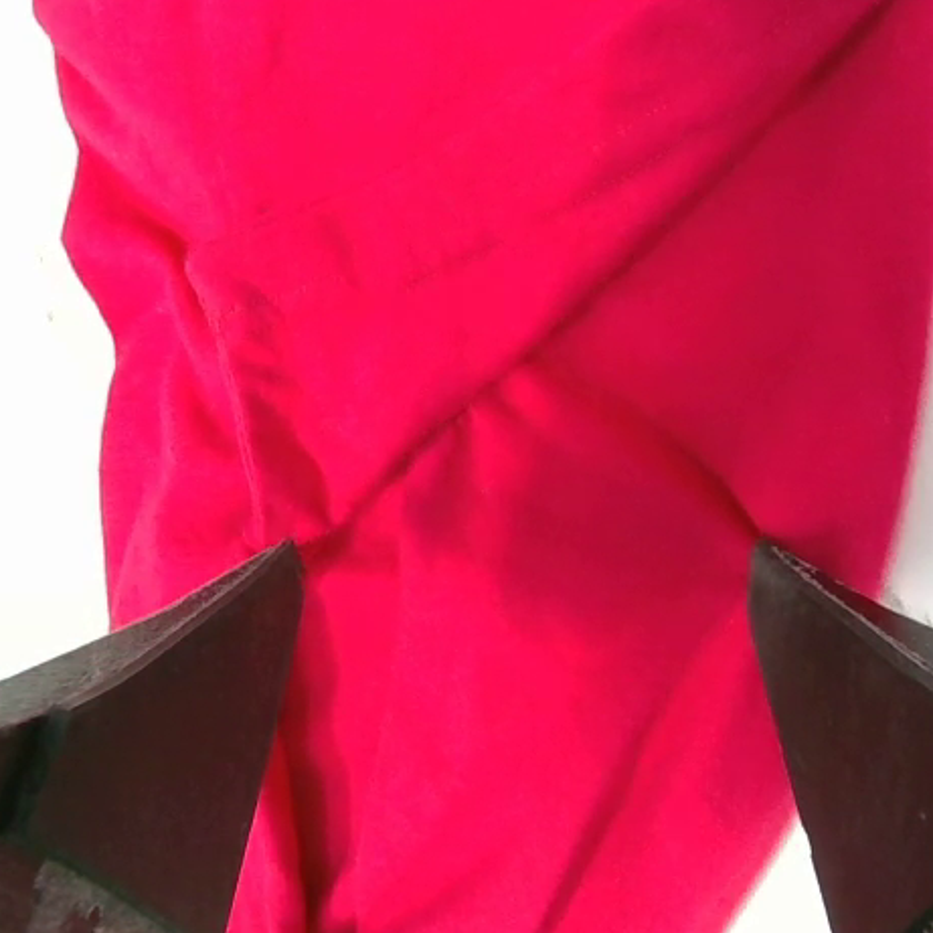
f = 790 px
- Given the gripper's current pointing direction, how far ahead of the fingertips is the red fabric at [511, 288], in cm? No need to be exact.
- Around 5cm
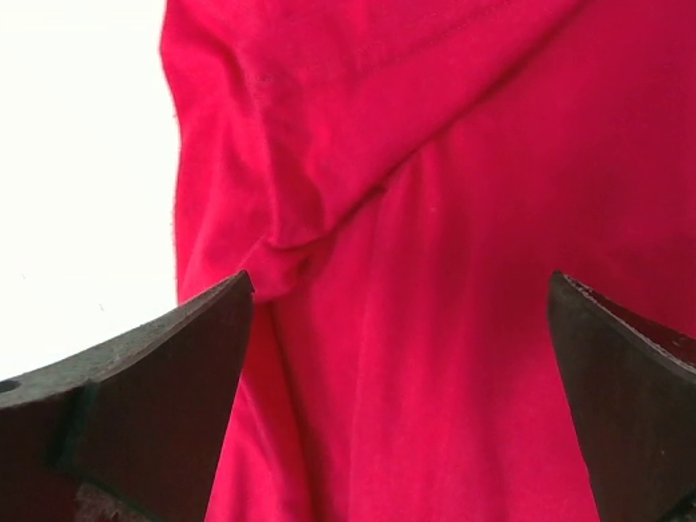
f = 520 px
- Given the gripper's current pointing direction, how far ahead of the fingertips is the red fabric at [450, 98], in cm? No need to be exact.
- Around 5cm
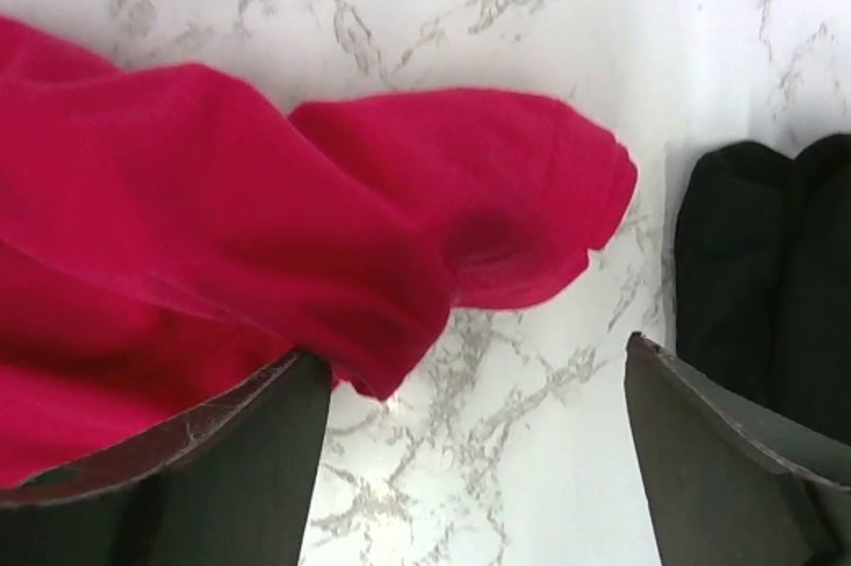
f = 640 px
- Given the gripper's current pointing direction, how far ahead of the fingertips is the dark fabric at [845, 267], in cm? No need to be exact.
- Around 7cm
